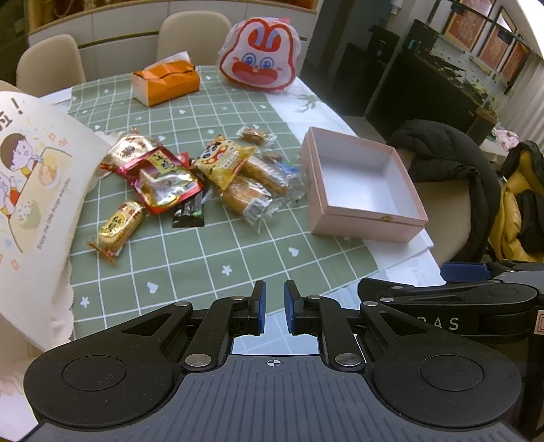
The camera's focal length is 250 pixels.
distance from camera to the empty pink box in cm? Roughly 35.5 cm.
How far apart are point x=381, y=23 and the red foil packet seen at x=163, y=180 in real space, point to point in cm? roughly 293.5 cm
